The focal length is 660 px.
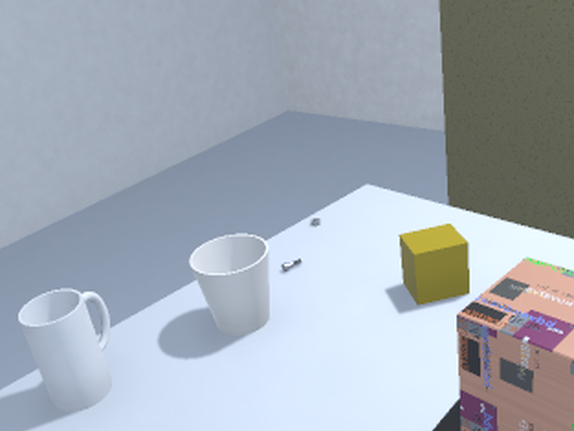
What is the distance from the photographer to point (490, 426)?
0.387 metres

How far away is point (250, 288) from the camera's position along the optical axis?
0.723 meters

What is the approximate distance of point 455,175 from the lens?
4.019ft

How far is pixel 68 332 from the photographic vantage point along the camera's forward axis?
0.641 meters

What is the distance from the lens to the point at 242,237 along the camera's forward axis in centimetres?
77.9

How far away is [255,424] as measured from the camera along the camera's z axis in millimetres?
623

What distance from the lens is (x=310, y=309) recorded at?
781 mm
